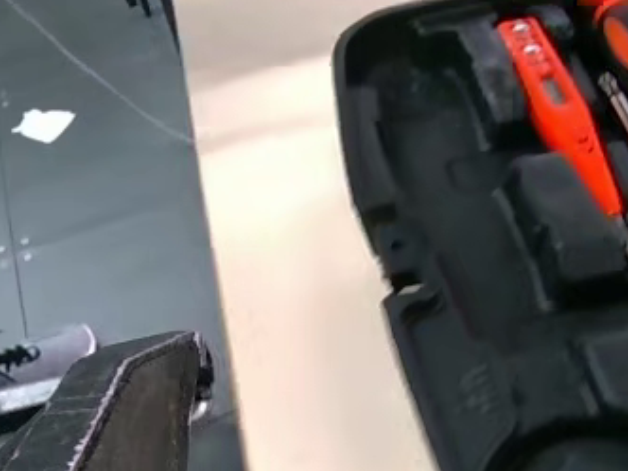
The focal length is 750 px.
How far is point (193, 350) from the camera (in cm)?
10.2
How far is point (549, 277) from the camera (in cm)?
23.0
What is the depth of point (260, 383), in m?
0.228
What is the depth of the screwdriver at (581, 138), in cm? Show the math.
Real size ≈ 1.6 cm
Endpoints: (555, 151), (596, 131)
Size in pixels = √((596 - 555)² + (151 - 131)²) = 46 px
Distance from the camera = focal length · real size / size in pixels = 750 · 1.6 / 46 = 26.1 cm
